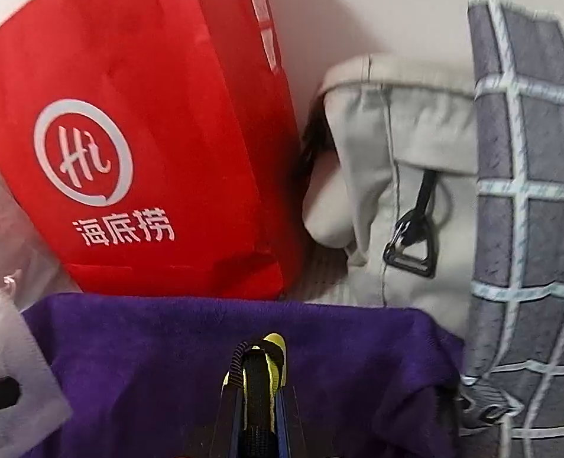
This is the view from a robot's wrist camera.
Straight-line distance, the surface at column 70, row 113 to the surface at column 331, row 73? 16.2 cm
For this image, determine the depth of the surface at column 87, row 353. 26.9 cm
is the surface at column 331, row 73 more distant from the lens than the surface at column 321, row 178 No
